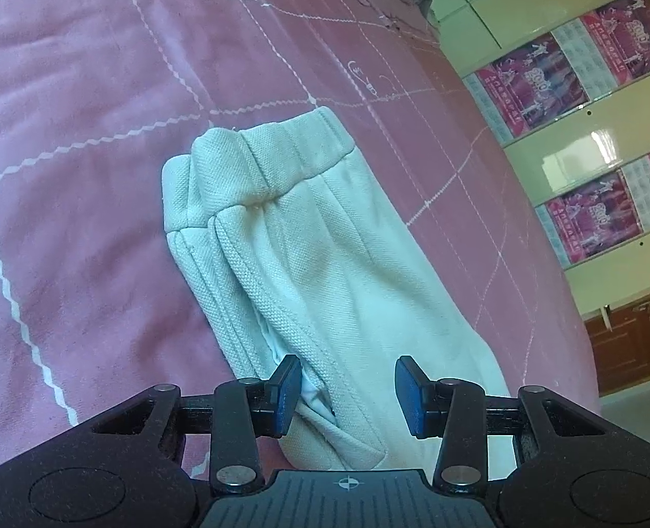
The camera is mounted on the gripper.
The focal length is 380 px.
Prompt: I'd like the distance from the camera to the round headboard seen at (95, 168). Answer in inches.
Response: No round headboard visible

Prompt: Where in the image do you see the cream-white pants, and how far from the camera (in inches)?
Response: (309, 247), 8.7 inches

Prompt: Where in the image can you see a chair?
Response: Not in frame

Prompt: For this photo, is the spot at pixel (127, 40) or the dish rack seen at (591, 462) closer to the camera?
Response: No dish rack in view

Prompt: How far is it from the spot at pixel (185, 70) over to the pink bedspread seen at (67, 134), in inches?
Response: 4.4

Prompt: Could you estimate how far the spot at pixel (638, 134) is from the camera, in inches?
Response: 53.6

